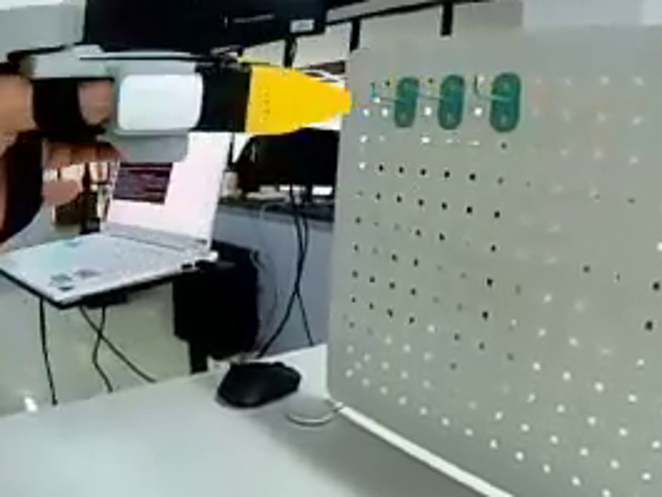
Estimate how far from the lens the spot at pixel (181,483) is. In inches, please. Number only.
15.8
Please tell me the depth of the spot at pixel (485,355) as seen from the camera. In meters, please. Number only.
0.390
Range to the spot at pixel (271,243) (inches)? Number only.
105.4
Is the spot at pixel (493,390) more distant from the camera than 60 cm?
No.
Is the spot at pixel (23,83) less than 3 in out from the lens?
No.
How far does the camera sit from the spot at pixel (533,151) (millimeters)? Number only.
347
